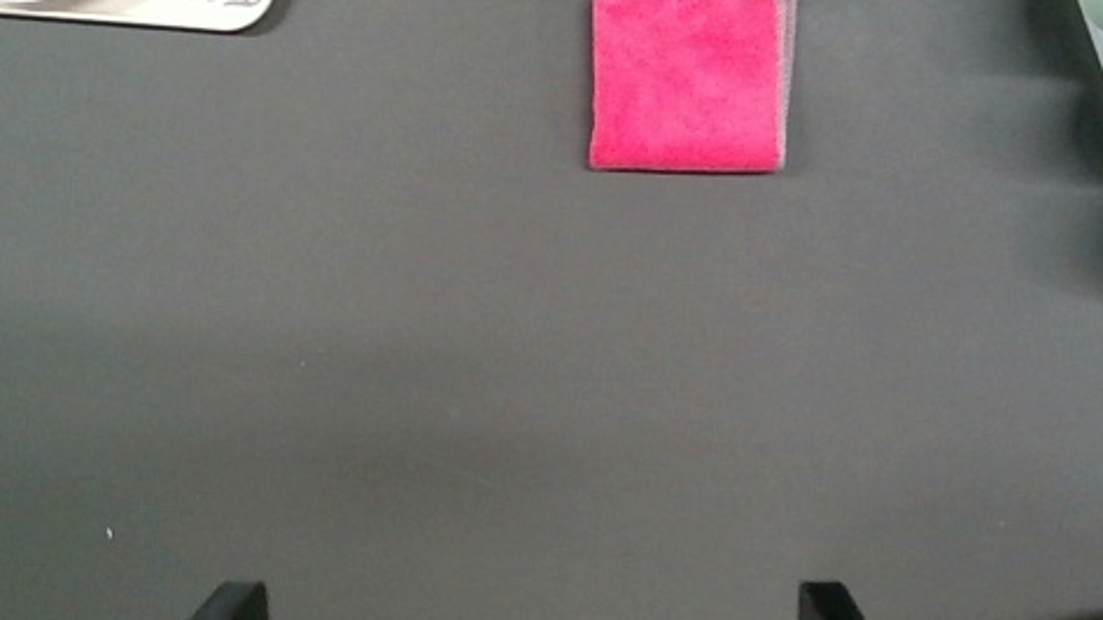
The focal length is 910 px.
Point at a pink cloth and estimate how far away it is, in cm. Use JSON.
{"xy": [691, 45], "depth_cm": 55.3}
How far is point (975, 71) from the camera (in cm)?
56.0
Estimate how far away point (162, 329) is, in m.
0.633
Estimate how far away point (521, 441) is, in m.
0.629
